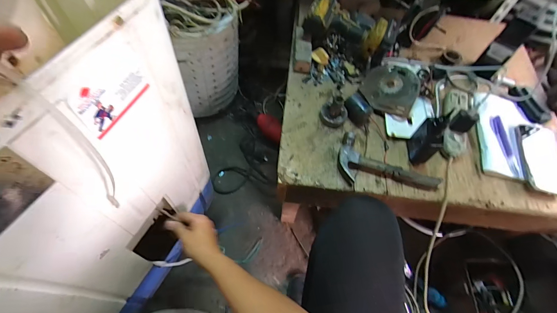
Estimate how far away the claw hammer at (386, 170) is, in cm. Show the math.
Opposite edges: (341, 141), (436, 190)
Physical span parallel to the image plane ~ 21.2 cm
Span in pixels = sqrt((436 - 341)**2 + (190 - 141)**2) = 107 px
Focal length ~ 280 px
Depth = focal length * physical span / span in pixels = 280 * 21.2 / 107 = 55.5 cm
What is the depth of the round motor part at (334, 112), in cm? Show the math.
Opposite edges: (336, 95), (336, 128)
Physical span parallel to the image plane ~ 7.0 cm
Span in pixels = 128 - 95 = 33 px
Depth = focal length * physical span / span in pixels = 280 * 7.0 / 33 = 59.4 cm
